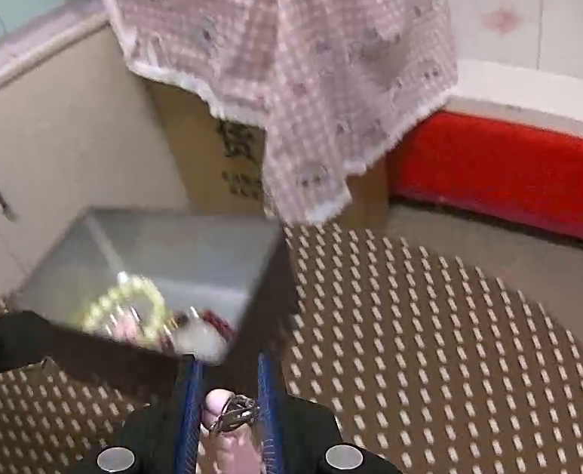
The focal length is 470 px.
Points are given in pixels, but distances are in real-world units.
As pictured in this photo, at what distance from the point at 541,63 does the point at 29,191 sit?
1425 mm

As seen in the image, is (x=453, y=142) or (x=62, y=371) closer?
(x=62, y=371)

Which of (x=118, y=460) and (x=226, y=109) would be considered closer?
(x=118, y=460)

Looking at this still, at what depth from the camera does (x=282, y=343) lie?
0.875 feet

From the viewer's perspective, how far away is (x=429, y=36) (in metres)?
1.101

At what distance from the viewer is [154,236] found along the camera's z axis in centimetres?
29.2

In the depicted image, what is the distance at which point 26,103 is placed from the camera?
0.783 metres

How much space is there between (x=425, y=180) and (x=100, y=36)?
92.9 centimetres

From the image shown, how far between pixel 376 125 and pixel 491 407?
33.41 inches

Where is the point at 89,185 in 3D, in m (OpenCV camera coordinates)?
(-0.448, -0.120, 0.972)

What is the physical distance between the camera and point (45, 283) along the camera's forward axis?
10.22 inches

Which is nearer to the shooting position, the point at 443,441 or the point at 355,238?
the point at 443,441

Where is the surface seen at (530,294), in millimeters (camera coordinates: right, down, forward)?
(640, 143, 1120)

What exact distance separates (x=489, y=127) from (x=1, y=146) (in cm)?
111.5

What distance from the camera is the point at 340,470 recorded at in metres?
0.075

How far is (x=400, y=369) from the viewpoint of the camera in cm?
24.8

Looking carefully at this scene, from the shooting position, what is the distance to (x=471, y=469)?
197 millimetres

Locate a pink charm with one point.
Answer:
(234,448)
